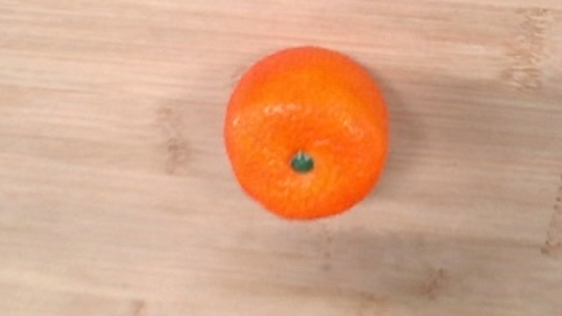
Judged by actual dimensions rather than image size, the smaller of the orange at 307,112 and the board at 98,13 is the orange.
The horizontal direction the board at 98,13 must move in the image to reach the orange at 307,112 is right.
Vertical direction of the board at 98,13 from the orange at 307,112 in the frame: up
